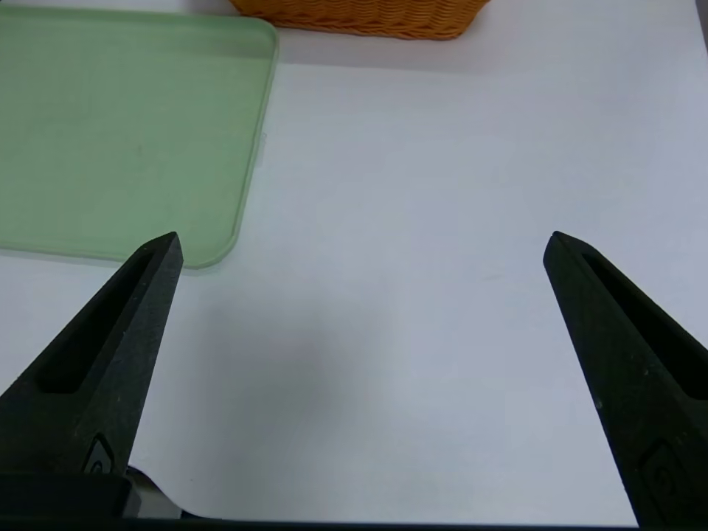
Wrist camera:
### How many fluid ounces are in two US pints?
32 fluid ounces

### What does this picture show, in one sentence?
A gripper's open black fingers are held above a white surface with a green tray and a partly visible wicker basket.

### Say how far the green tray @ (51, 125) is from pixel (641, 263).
Around 51.4 cm

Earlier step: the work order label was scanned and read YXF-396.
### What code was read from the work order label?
The work order label read YXF-396.

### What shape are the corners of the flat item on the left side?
Rounded

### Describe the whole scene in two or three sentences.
Two dark gripper fingers reach in from the left and right over a mostly empty white surface. A light green tray lies at the upper left, and part of an orange-brown woven basket shows at the top edge.

